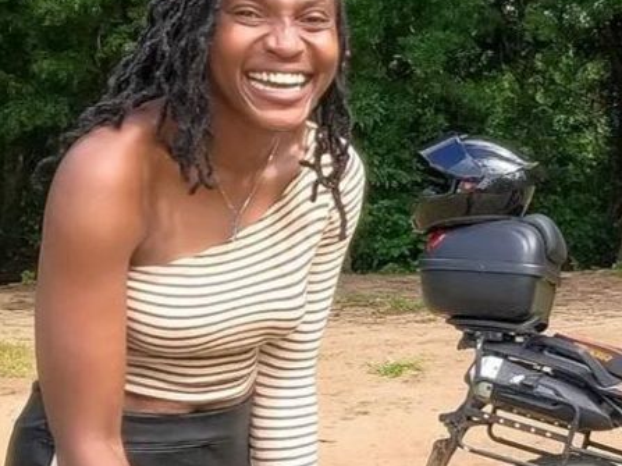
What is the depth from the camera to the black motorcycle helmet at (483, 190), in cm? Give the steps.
Edges: (422, 165), (539, 166)
Real span across the line of sight ≈ 32.4 cm
Span in the image = √((539 - 422)² + (166 - 165)²) = 117 px
Focal length ≈ 1340 px
Distance = focal length × real span / span in the image = 1340 × 32.4 / 117 = 371.1 cm
